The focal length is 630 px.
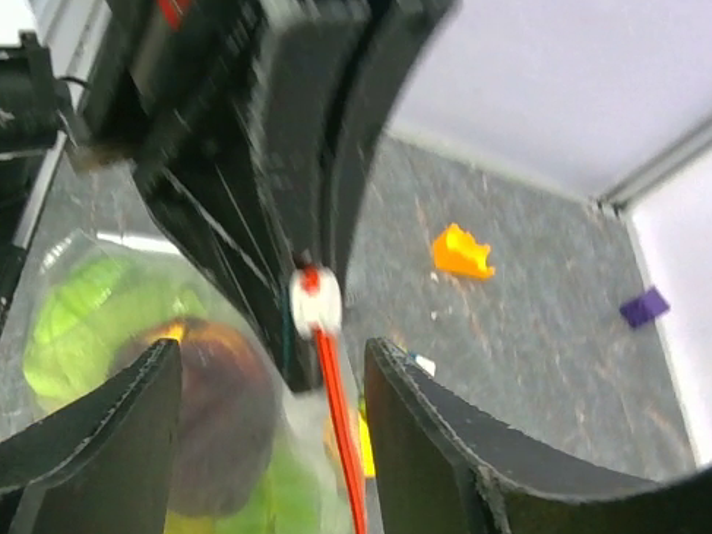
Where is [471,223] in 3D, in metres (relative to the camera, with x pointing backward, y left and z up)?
(-0.744, -0.129, 0.050)

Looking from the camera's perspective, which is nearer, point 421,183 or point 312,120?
point 312,120

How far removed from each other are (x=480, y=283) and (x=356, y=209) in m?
0.542

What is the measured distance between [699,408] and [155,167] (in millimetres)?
754

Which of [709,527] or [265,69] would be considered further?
[265,69]

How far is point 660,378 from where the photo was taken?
2.498 feet

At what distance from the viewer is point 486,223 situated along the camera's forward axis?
2.480 feet

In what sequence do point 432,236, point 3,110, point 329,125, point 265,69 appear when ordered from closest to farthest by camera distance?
1. point 265,69
2. point 329,125
3. point 3,110
4. point 432,236

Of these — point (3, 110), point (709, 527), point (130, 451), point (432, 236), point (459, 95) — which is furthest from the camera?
point (459, 95)

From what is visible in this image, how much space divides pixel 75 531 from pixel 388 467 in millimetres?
64

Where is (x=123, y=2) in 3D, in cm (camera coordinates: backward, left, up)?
(-13.3, 5.1, 5.8)

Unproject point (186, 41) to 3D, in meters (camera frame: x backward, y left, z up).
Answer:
(-0.126, 0.035, 0.046)

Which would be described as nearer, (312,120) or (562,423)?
(312,120)

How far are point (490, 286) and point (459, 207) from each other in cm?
10.3

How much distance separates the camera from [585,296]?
774 millimetres

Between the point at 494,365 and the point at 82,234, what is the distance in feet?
1.343

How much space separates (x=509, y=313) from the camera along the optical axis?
27.40 inches

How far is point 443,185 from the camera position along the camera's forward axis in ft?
2.476

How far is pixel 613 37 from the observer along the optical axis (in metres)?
0.746

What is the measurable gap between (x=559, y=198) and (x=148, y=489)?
81.2cm

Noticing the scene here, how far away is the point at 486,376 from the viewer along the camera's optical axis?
0.633 metres

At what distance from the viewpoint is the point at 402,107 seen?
0.830 metres

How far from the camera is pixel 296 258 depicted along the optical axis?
0.162 m
